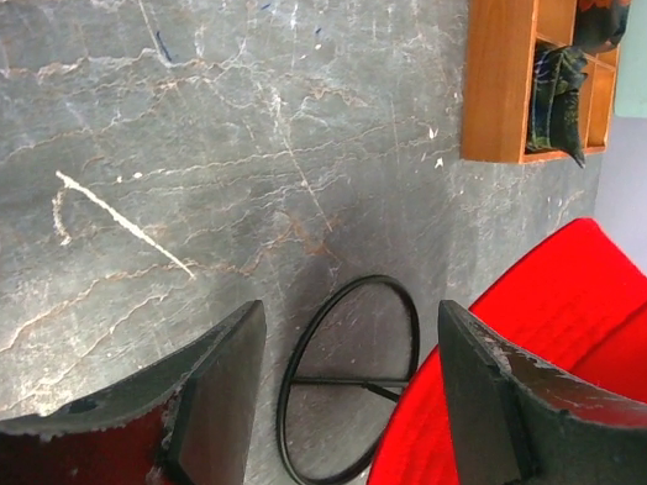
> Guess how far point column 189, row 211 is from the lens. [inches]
8.2 inches
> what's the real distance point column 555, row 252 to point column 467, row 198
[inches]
7.8 inches
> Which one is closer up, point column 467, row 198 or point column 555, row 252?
point column 555, row 252
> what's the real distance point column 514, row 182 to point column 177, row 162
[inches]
14.2 inches
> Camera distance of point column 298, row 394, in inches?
11.0 inches
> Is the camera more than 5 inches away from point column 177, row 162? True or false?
true
